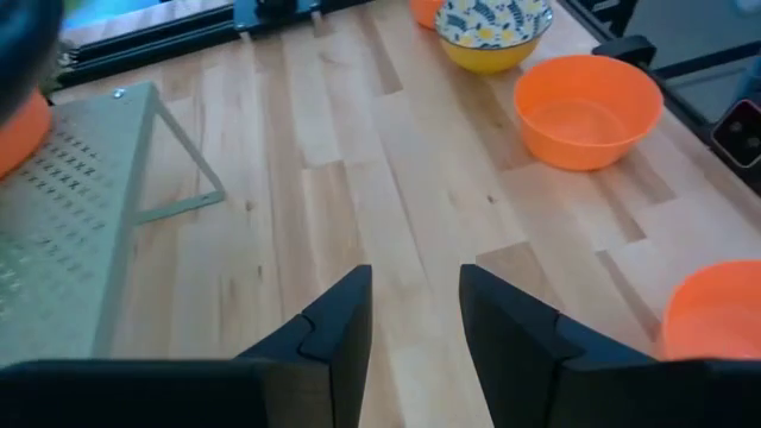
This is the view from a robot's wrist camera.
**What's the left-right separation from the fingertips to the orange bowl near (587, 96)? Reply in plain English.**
Looks like 19.2 centimetres right.

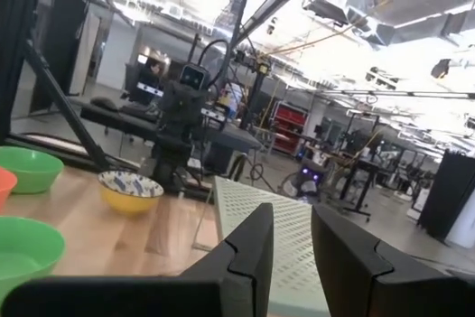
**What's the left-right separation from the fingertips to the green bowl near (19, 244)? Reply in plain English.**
Looks like 30.4 centimetres left.

